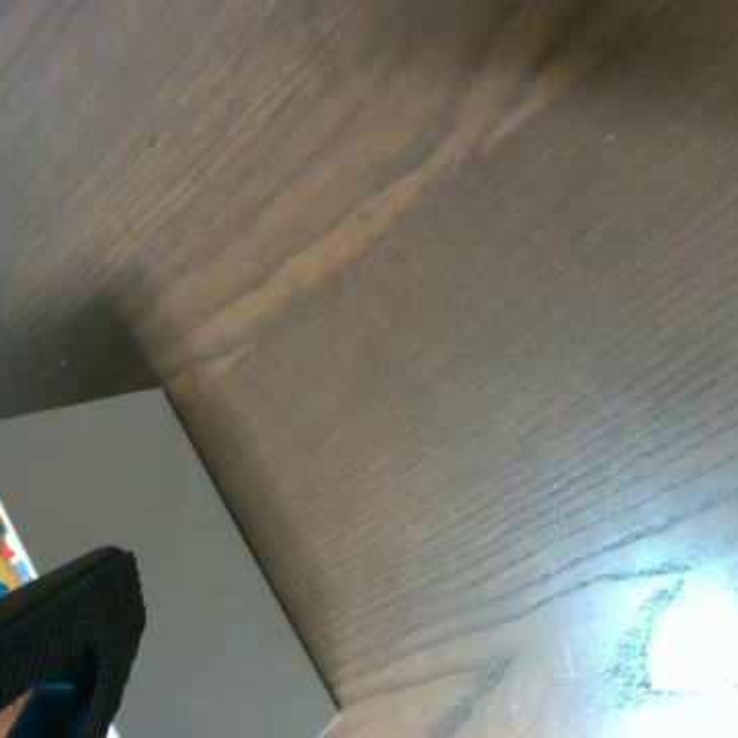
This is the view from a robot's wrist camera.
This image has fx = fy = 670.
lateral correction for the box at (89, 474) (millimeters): left: 153
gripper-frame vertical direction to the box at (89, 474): down
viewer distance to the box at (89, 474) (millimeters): 279
